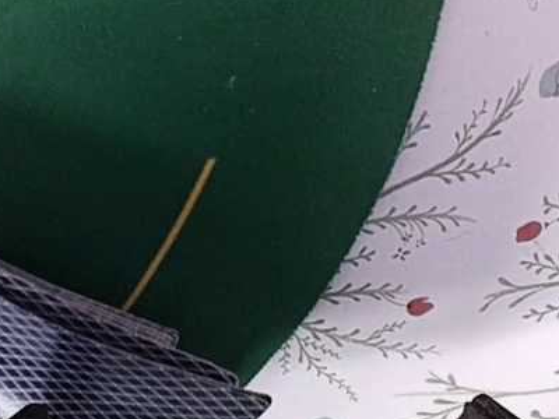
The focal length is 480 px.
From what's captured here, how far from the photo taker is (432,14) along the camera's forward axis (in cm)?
9.6

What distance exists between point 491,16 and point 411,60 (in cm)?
2.5

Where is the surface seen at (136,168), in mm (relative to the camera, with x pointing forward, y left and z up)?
(99, 31, 9)

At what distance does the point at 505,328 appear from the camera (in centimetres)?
12.6

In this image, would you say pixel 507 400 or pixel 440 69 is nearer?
pixel 440 69

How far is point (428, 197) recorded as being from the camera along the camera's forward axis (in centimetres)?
11.1

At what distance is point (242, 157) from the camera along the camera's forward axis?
3.99 inches

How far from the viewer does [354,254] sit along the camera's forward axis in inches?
4.46

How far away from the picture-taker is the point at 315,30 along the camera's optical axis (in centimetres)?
9.5

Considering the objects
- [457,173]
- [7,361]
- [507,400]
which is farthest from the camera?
[507,400]

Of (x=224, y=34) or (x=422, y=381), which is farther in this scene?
(x=422, y=381)

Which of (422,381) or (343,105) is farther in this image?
(422,381)

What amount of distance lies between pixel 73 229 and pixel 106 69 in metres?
0.037

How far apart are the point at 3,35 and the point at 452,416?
0.530 feet

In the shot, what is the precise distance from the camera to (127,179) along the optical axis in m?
0.100

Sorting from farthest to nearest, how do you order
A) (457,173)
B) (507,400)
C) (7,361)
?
(507,400) > (457,173) > (7,361)

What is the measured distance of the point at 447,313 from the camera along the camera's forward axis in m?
0.122

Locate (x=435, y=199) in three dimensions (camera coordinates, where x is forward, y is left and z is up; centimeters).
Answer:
(11.1, -3.8, 0.2)

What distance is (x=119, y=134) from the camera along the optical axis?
97 millimetres

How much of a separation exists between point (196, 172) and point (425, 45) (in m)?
0.058

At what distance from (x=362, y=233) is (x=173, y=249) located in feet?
0.144

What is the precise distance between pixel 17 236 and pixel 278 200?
0.062 metres

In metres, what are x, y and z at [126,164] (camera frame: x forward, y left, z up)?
(0.099, 0.033, 0.010)
